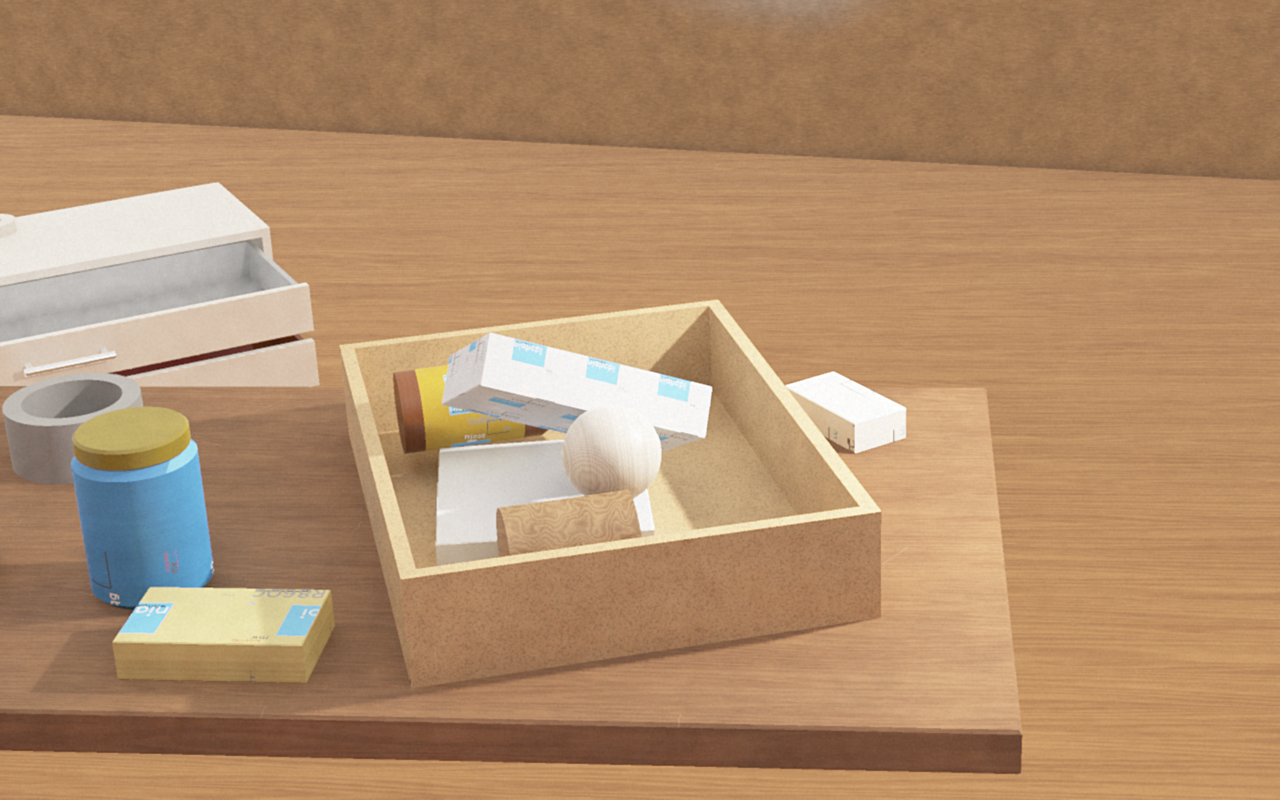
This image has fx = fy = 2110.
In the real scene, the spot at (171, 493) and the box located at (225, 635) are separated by twelve centimetres, point to point.
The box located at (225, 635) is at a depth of one hundred thirty centimetres.
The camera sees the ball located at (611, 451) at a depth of one hundred thirty-eight centimetres.
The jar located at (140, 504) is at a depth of one hundred thirty-six centimetres.
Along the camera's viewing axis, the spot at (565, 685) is one hundred twenty-eight centimetres out.
